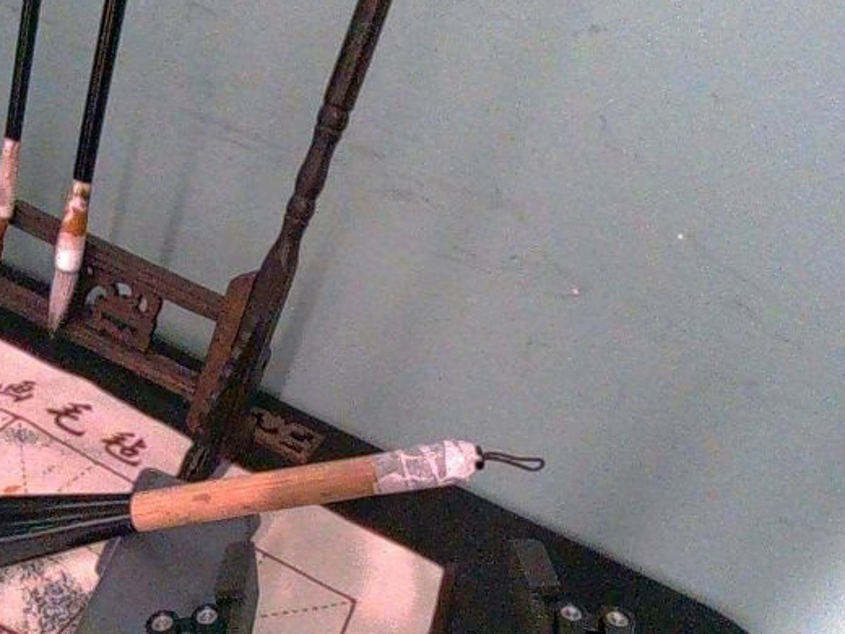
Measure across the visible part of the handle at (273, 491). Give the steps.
Physical size ~ 11.6 cm
Edges: (130, 515), (480, 457)
Size in pixels = sqrt((480 - 130)**2 + (515 - 457)**2) = 355 px
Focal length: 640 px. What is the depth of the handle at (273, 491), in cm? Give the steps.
Depth = focal length * physical size / size in pixels = 640 * 11.6 / 355 = 20.9 cm
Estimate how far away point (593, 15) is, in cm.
33.3
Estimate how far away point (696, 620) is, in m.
0.409
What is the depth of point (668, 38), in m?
0.328
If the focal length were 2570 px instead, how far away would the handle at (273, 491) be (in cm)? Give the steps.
Depth = focal length * physical size / size in pixels = 2570 * 11.6 / 355 = 84.0 cm
